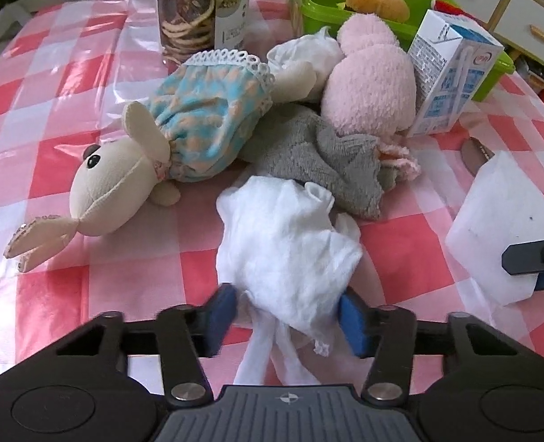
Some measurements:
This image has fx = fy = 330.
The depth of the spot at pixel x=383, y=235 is 20.6 cm.
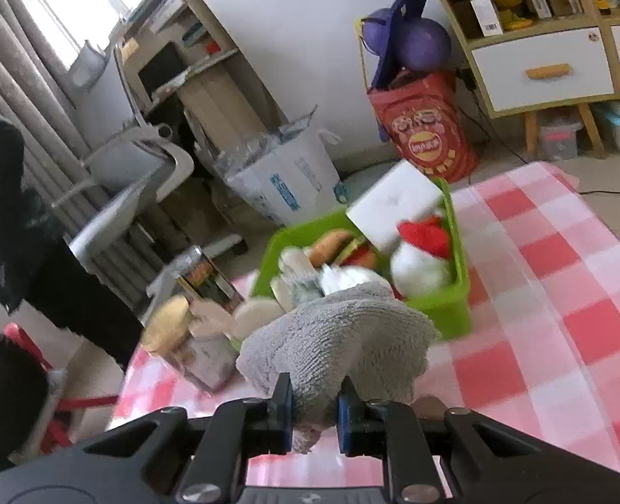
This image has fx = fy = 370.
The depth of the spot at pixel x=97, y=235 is 107.8 cm.
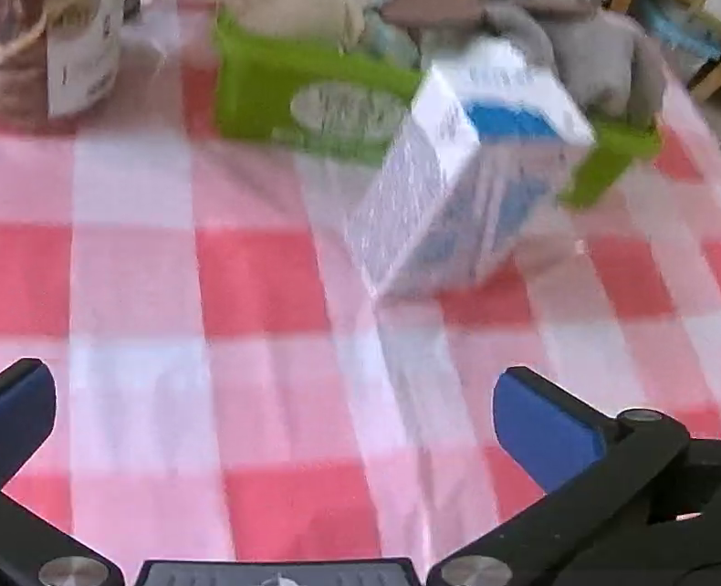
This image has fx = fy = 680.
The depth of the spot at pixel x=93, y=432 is 23.4 cm.
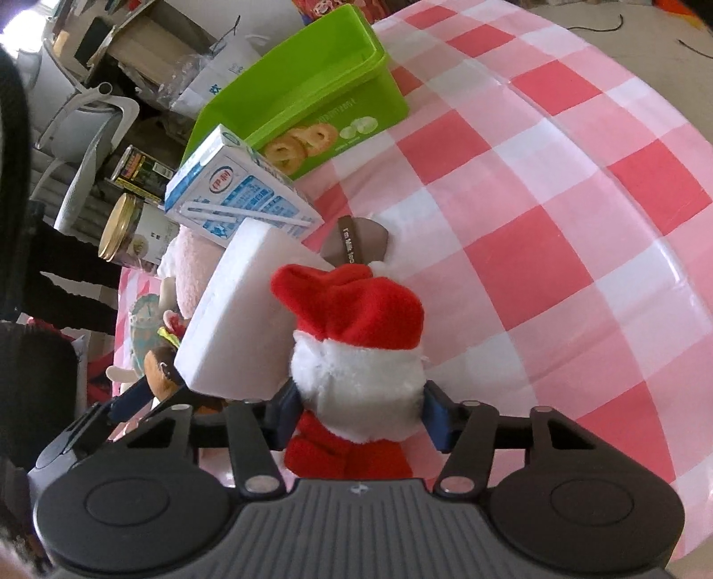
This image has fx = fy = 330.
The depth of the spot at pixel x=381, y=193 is 22.7 cm.
